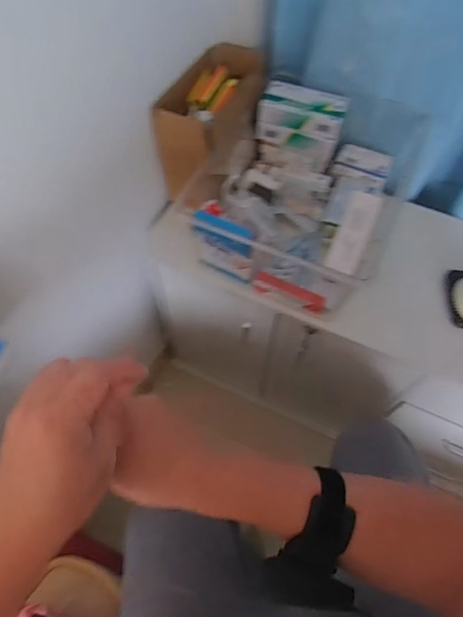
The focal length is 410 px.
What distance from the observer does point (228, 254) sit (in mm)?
666

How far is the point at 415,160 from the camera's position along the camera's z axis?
750 millimetres

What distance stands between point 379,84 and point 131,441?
0.677 m

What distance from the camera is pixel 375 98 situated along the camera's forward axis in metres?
0.695

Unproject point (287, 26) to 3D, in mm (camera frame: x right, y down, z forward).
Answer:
(101, -502, 727)

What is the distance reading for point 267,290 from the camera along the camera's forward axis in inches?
26.96

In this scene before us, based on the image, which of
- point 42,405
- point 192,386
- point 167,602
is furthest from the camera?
point 192,386

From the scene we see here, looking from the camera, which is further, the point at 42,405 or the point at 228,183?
the point at 228,183

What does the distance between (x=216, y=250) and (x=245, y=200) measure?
0.310 ft

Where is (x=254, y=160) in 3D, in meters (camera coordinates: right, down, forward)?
(0.046, -0.290, 0.796)

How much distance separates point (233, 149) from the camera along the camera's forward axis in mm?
741

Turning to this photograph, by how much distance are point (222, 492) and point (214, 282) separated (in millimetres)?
465

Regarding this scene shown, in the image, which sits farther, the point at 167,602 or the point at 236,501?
the point at 167,602

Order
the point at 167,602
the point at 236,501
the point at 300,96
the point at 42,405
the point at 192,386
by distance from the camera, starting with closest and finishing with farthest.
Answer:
the point at 42,405, the point at 236,501, the point at 167,602, the point at 300,96, the point at 192,386

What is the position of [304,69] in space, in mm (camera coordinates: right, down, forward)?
(129, -424, 722)

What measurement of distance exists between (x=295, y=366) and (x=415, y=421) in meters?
0.272

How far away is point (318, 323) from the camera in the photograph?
2.248 feet

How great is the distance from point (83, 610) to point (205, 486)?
0.356 meters

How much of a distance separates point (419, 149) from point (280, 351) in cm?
45.3

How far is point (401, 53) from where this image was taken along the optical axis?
24.58 inches

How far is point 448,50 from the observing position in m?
0.584

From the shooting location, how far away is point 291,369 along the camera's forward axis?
2.913 feet

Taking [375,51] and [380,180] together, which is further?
[380,180]
